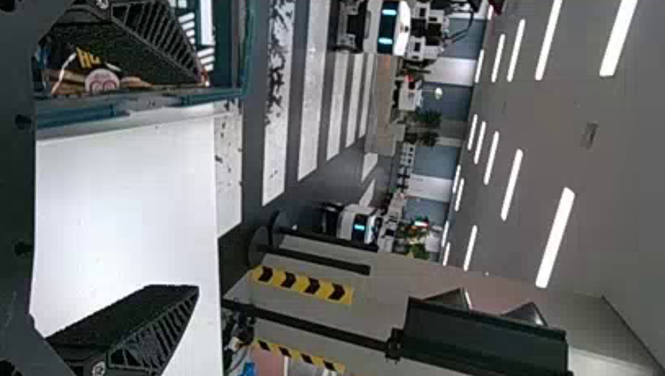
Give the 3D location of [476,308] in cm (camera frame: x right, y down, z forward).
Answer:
(104.0, 86.8, 255.8)

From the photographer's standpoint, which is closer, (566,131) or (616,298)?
(616,298)

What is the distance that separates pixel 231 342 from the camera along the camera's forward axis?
8.184ft

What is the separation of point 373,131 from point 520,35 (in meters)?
3.903

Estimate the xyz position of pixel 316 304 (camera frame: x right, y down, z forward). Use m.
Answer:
(-0.122, 0.881, 2.677)

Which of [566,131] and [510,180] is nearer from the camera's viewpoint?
[566,131]

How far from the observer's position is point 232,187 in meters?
2.241

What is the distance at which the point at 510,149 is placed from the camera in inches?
261.03

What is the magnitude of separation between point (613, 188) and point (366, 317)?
233.8cm

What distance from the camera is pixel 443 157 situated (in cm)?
1496.2

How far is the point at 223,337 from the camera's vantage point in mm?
2425

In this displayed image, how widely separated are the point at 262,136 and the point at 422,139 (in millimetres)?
13299

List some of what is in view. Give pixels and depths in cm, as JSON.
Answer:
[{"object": "dark snack bag", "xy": [98, 79], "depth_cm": 27.4}]

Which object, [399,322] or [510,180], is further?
[510,180]

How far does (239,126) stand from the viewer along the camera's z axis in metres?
2.188

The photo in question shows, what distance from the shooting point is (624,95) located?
3020 millimetres

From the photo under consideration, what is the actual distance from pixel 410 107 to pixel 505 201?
3.799 meters

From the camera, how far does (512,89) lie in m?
7.371
